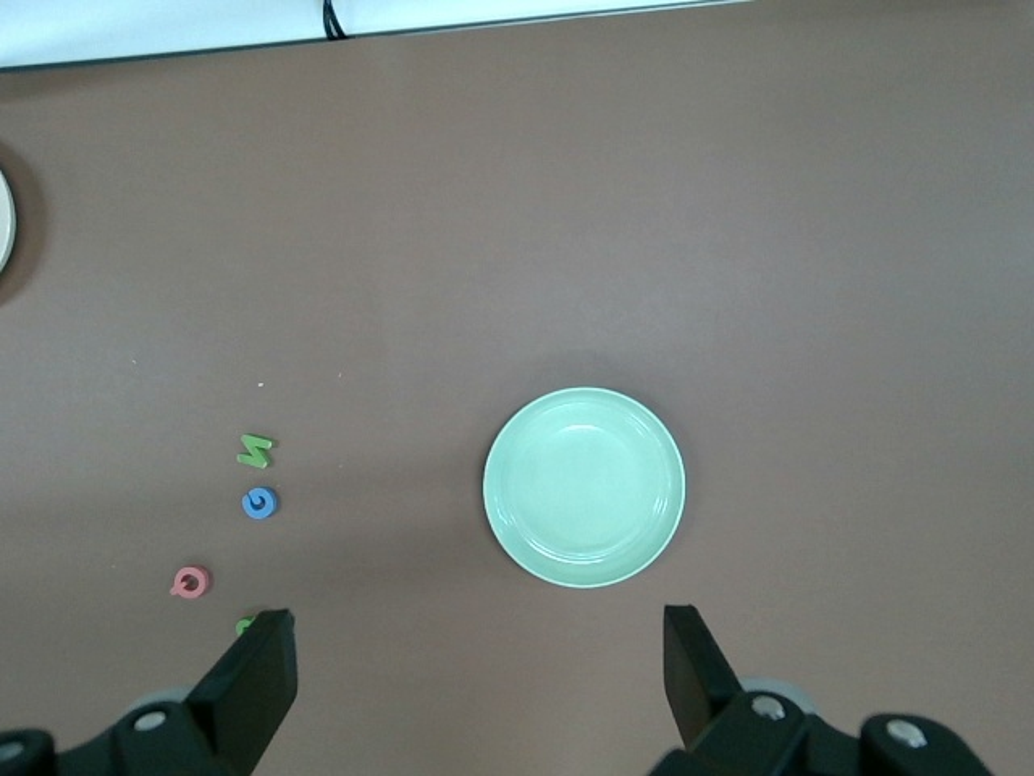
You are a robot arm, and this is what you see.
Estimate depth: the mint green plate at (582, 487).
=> around 63.2 cm
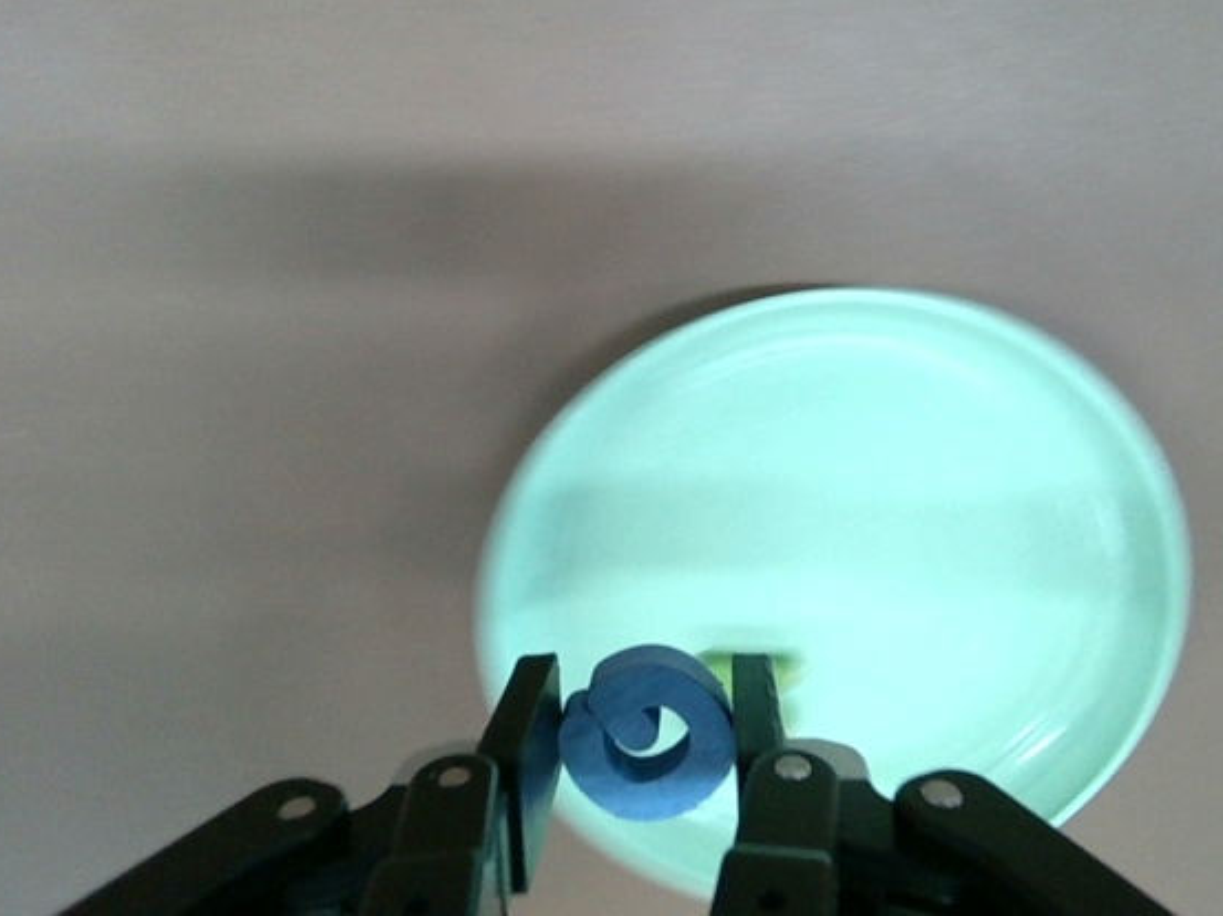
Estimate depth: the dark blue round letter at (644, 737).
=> around 15.2 cm
